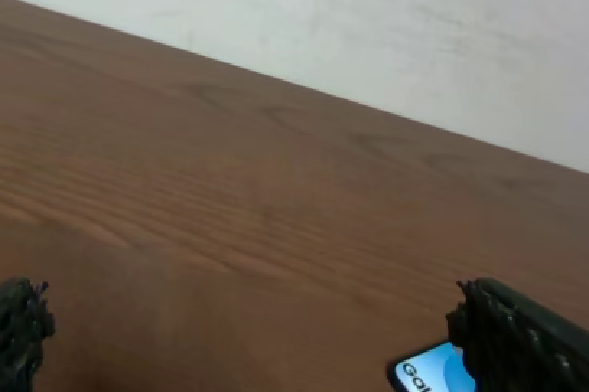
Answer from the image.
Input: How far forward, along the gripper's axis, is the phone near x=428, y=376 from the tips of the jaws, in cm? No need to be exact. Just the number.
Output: 12
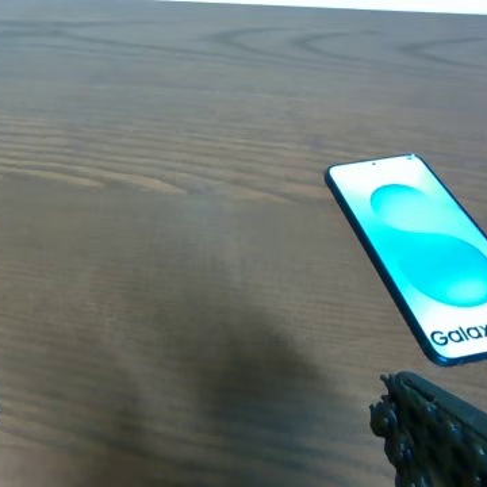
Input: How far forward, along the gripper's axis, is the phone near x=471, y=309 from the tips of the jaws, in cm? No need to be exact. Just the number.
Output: 13
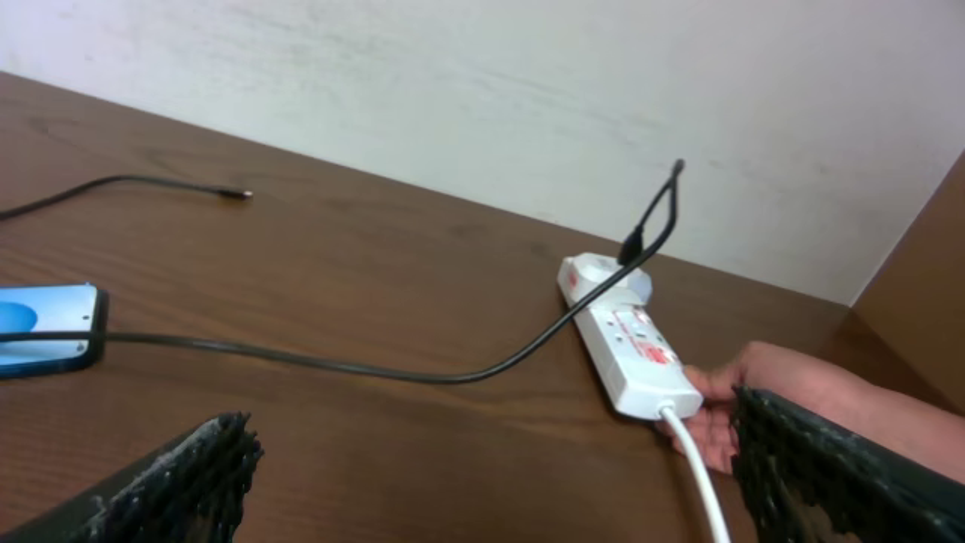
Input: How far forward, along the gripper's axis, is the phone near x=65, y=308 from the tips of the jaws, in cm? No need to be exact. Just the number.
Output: 18
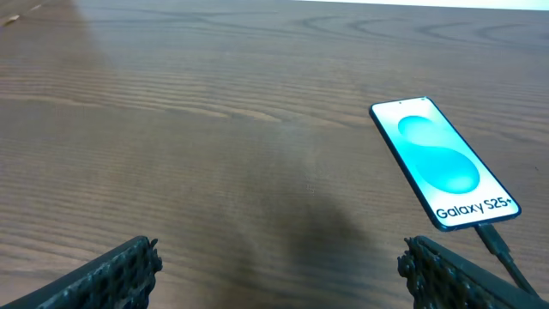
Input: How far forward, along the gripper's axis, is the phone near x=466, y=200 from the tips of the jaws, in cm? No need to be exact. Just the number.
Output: 12
